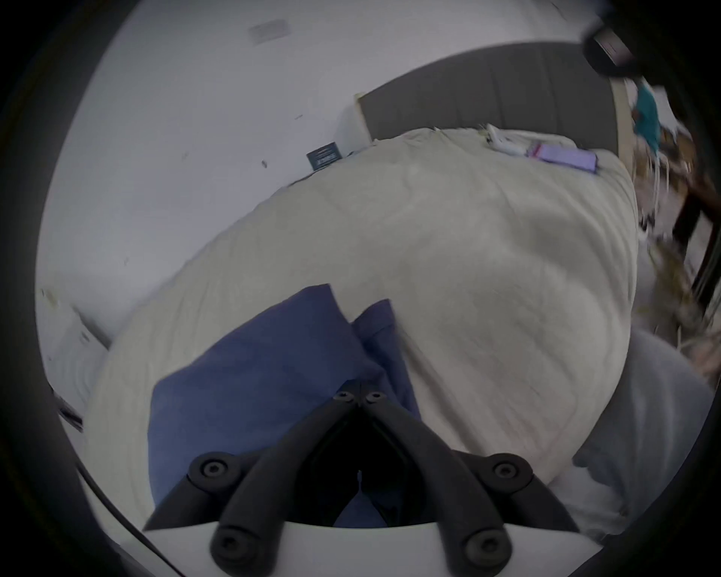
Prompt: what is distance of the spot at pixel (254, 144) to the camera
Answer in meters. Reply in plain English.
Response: The spot at pixel (254, 144) sits 0.823 meters from the camera.

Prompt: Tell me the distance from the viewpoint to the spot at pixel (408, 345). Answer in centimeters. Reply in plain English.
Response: The distance from the camera to the spot at pixel (408, 345) is 13.8 centimeters.

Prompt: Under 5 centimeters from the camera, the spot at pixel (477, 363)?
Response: Nope.

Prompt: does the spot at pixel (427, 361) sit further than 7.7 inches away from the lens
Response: Nope.

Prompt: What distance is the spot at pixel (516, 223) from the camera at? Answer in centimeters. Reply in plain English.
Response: The spot at pixel (516, 223) lies at roughly 17.9 centimeters from the camera.

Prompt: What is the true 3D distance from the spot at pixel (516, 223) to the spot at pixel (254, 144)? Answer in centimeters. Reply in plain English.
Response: The segment joining the spot at pixel (516, 223) and the spot at pixel (254, 144) has a length of 116.1 centimeters.

